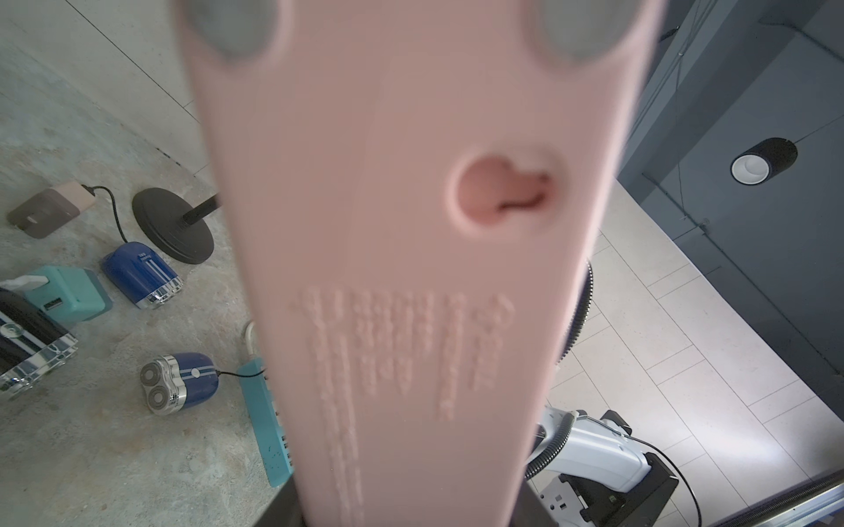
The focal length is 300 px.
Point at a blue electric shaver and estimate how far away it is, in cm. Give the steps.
Position in the image: (178, 383)
Edges: (172, 355), (188, 407)
Apparent size = √((188 - 172)² + (407 - 355)²) = 54 px
Actual size ≈ 5.3 cm
Distance from the camera = focal length × actual size / apparent size = 300 × 5.3 / 54 = 29.4 cm
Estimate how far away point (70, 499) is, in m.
0.201
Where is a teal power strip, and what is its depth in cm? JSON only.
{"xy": [269, 424], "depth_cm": 37.7}
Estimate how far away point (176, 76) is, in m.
0.460
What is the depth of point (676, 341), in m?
0.735
